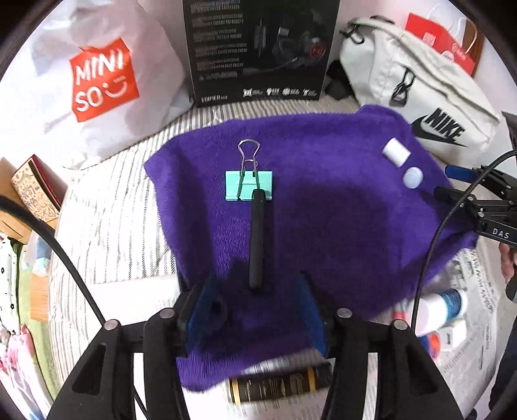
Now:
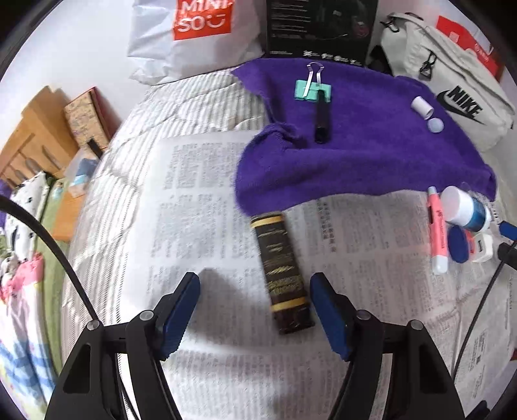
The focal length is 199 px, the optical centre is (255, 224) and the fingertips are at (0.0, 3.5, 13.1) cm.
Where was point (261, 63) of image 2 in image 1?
[179, 143]
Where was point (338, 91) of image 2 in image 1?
[285, 165]
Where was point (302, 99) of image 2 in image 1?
[235, 199]
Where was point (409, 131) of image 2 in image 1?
[381, 207]
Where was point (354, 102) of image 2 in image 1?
[307, 181]
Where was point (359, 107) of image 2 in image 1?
[314, 189]
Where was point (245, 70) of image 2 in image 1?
[158, 167]
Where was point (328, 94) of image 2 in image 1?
[268, 188]
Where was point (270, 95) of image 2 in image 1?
[188, 218]
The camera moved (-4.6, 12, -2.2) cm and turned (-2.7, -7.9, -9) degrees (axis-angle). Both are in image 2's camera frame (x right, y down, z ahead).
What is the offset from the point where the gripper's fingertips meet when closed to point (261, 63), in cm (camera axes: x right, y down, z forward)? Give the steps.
Same point in image 1: (179, 143)
Lens distortion: too large to triangulate
Depth ≈ 20.4 cm
Right of the camera ≈ 0.8 cm
Down from the camera ≈ -21.9 cm
Offset = (right, down, depth) - fingertips = (0.8, -21.9, 20.4) - (0.0, 3.5, 13.1) = (0.8, -25.4, 7.3) cm
If I closed now, would that point be between the fingertips? no
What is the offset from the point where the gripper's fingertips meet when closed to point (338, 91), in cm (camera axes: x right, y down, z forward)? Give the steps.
Same point in image 1: (285, 165)
Lens distortion: too large to triangulate
Depth ≈ 21.6 cm
Right of the camera ≈ 11.6 cm
Down from the camera ≈ -18.7 cm
Offset = (right, down, depth) - fingertips = (11.6, -18.7, 21.6) - (0.0, 3.5, 13.1) = (11.6, -22.2, 8.5) cm
If I closed now, would that point be between the fingertips? no
